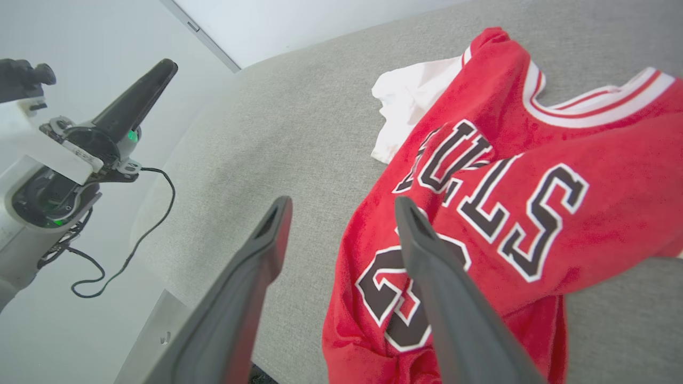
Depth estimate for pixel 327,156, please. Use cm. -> approx. 31.6 cm
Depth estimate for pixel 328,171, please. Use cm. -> approx. 30.3 cm
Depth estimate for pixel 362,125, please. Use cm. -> approx. 31.3 cm
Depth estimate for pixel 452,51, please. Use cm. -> approx. 30.5 cm
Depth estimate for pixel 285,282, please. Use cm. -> approx. 27.2 cm
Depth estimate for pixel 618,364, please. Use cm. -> approx. 13.5 cm
